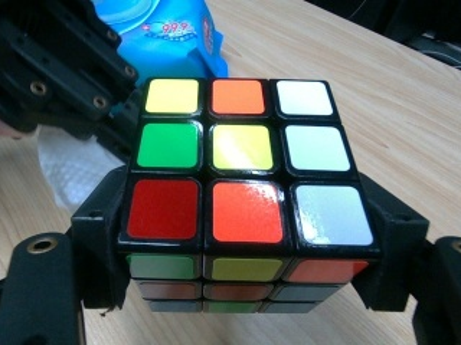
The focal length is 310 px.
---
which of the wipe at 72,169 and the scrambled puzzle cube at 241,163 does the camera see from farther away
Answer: The wipe
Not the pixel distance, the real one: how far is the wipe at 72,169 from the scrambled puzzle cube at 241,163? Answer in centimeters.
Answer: 9.5cm
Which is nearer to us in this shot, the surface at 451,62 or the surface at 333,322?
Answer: The surface at 333,322
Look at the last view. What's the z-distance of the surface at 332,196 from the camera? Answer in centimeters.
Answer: 6.7cm
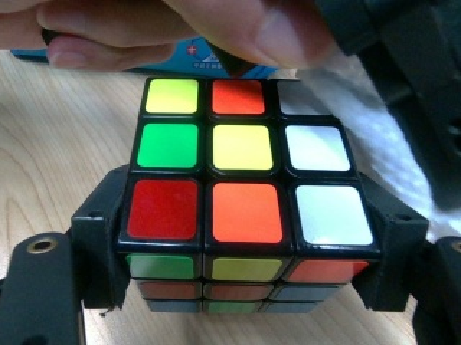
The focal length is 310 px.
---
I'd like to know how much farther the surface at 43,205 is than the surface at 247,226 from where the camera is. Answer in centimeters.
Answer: 8.1cm
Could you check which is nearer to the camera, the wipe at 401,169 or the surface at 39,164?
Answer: The wipe at 401,169
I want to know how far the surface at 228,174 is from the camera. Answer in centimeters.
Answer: 7.5cm
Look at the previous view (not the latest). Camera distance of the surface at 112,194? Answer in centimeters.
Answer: 6.6cm
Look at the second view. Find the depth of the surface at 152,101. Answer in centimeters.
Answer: 8.5cm
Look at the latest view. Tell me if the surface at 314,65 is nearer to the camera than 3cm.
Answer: No
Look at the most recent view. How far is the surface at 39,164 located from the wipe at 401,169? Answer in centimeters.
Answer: 16.8cm
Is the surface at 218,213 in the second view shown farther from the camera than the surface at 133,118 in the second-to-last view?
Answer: No
